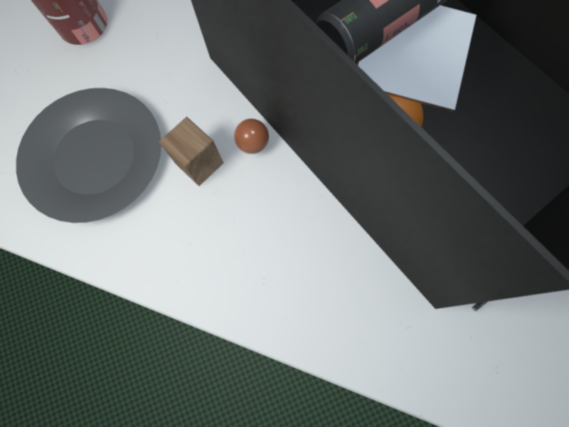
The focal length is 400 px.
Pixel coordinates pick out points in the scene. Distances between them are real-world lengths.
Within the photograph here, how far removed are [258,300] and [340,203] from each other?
140 millimetres

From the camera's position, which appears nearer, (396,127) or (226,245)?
(396,127)

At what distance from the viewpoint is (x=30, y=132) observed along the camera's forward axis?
0.472m

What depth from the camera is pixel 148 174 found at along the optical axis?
1.482 feet

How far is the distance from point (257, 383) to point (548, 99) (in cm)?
84.6

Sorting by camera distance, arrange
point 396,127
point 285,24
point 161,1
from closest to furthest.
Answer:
point 396,127, point 285,24, point 161,1

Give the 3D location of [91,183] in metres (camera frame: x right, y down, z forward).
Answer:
(-0.224, -0.035, 0.463)

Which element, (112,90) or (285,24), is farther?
(112,90)

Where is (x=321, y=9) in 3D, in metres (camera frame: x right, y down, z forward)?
(0.048, -0.265, 0.520)

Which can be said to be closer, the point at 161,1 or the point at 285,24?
the point at 285,24

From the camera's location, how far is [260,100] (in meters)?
0.446

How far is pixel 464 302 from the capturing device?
1.103 feet

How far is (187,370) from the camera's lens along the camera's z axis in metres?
1.003

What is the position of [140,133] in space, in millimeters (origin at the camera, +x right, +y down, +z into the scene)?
(-170, -94, 471)

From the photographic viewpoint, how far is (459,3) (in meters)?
0.514

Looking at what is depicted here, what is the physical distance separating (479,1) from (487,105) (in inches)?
5.31

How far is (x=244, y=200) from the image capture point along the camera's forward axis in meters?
0.454

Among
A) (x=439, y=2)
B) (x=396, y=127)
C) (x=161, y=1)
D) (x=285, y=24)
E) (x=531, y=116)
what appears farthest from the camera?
(x=161, y=1)

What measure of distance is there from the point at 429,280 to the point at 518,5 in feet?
1.103

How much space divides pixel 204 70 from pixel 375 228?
11.51 inches

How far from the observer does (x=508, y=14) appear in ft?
1.543

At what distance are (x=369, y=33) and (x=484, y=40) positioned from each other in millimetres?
239

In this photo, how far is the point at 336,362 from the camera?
1.322 feet
